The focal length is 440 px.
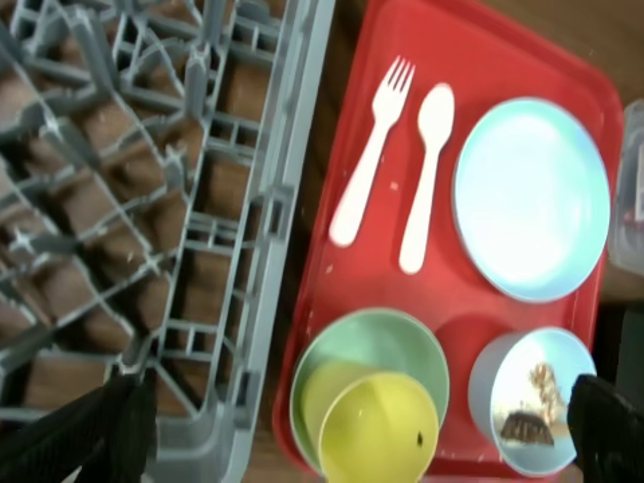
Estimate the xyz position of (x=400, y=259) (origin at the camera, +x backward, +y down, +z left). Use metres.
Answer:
(-0.349, 0.015, -0.064)

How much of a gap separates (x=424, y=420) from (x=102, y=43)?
0.913 feet

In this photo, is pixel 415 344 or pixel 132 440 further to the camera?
pixel 415 344

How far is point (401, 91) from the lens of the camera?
0.354 metres

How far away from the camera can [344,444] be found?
305 millimetres

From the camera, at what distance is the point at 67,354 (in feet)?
0.890

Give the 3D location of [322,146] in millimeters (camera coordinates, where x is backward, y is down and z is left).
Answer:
(-338, -73, -1)

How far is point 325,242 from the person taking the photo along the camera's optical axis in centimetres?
33.4

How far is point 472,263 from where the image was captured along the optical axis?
37.4 centimetres

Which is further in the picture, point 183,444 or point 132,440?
point 183,444

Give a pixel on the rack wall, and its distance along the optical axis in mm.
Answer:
[289, 201], 234 mm

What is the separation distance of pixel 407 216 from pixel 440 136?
7.5cm

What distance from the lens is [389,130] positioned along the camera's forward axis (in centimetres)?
35.5

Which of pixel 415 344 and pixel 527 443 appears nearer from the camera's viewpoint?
pixel 415 344

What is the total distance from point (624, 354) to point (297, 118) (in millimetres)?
420

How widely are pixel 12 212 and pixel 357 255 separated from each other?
22.6 centimetres

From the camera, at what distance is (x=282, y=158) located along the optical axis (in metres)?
0.239

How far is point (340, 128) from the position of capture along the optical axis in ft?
1.098
